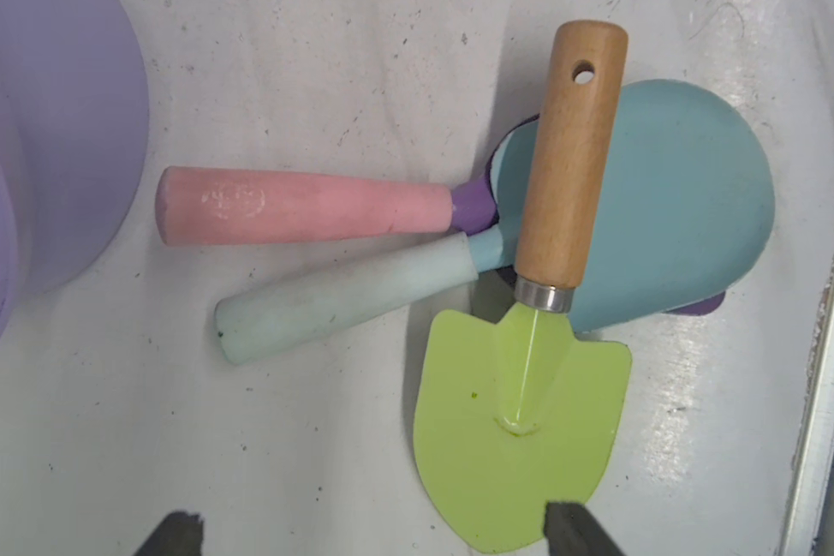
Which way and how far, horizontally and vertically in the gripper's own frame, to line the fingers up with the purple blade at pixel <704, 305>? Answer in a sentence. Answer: Aligning the claw with the purple blade at pixel <704, 305> in the end effector's frame takes 119 millimeters to the right and 29 millimeters down.
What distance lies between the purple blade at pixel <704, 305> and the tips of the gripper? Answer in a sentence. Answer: From the end effector fingertips to the purple blade at pixel <704, 305> it is 158 millimeters.
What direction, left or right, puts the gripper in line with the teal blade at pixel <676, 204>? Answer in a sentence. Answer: For alignment with the teal blade at pixel <676, 204>, the direction of travel is right.
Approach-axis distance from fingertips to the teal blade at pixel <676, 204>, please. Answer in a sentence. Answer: Moving straight along its axis, the tool tip reaches the level of the teal blade at pixel <676, 204> after 108 millimeters.
